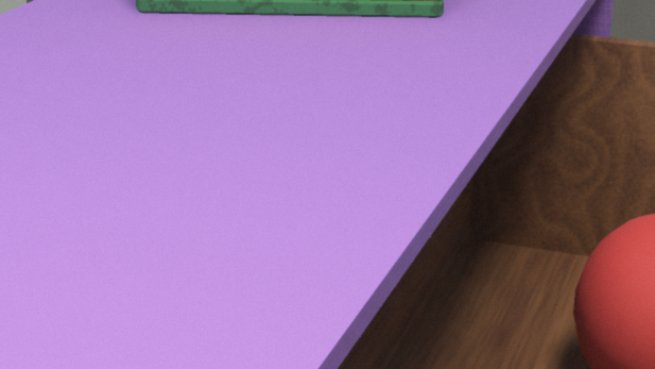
| pixel column 467, row 268 observed depth | 589 mm |
| pixel column 432, row 344 observed depth | 525 mm |
| pixel column 595, row 114 observed depth | 577 mm |
| pixel column 538, row 334 observed depth | 533 mm |
| pixel column 463, row 251 observed depth | 605 mm |
| pixel column 5, row 260 observed depth | 286 mm |
